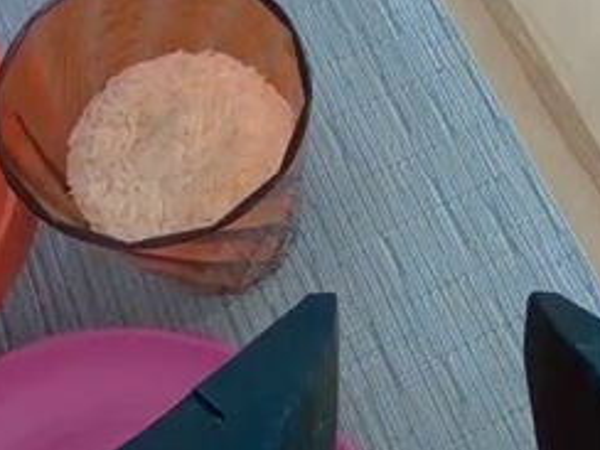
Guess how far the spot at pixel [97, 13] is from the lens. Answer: Looks like 248mm.
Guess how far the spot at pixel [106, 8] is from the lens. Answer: Looks like 248mm.
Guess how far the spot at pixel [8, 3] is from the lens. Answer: Looks like 371mm.
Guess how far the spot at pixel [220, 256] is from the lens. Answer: Looks like 246mm.
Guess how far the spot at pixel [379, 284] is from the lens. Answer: Looks like 317mm.
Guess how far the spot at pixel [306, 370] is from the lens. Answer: Looks like 80mm.
